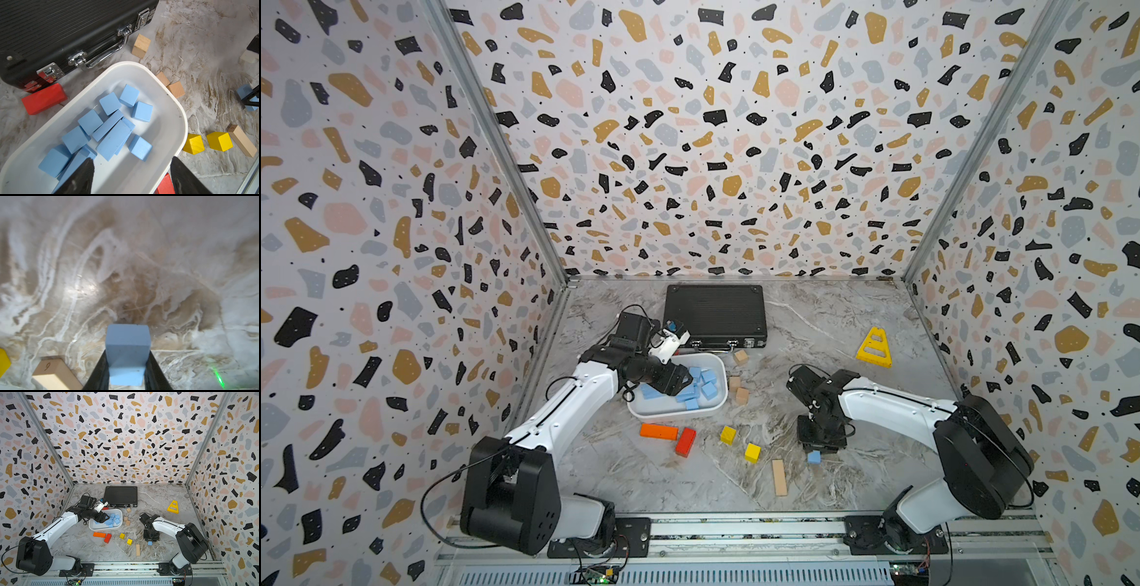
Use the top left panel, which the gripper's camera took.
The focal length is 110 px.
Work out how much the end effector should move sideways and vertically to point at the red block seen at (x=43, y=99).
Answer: 15.0 cm to the left and 0.6 cm up
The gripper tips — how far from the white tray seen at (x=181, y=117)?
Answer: 12.4 cm
